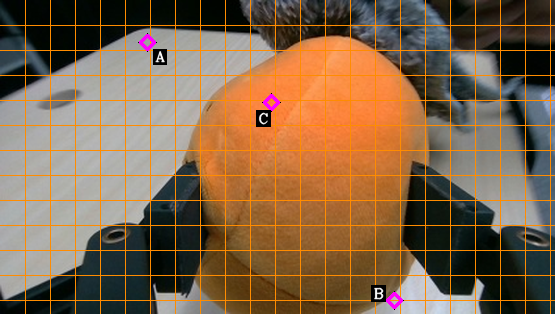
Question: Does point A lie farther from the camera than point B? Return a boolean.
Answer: true

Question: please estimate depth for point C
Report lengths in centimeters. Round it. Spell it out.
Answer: eight centimetres

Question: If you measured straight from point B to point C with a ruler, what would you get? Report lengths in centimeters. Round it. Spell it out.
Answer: fifteen centimetres

